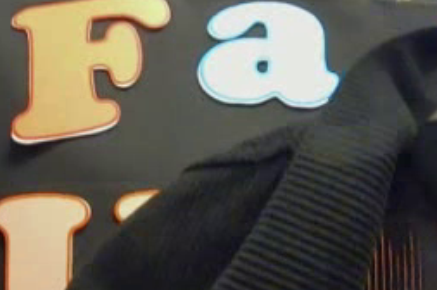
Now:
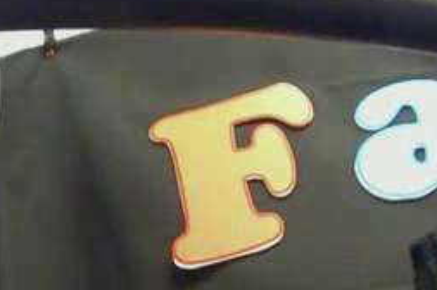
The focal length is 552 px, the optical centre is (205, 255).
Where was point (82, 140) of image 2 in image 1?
out of view
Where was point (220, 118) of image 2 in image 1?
[81, 12]
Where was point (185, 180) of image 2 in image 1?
[36, 64]
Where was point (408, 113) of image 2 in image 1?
[259, 29]
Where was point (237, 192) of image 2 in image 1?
[82, 79]
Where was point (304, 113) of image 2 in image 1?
[161, 16]
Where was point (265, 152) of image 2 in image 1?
[116, 47]
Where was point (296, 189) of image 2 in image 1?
[138, 81]
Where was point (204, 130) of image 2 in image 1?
[64, 22]
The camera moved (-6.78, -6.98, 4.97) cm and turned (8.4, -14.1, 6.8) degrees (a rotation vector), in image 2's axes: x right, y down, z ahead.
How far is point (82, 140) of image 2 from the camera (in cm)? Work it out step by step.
In image 1: out of view, so can't triangulate
Estimated depth: about 100.4 cm
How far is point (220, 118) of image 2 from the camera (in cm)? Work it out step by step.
In image 1: (81, 12)
Lens distortion: too large to triangulate
Estimated depth: about 93.3 cm
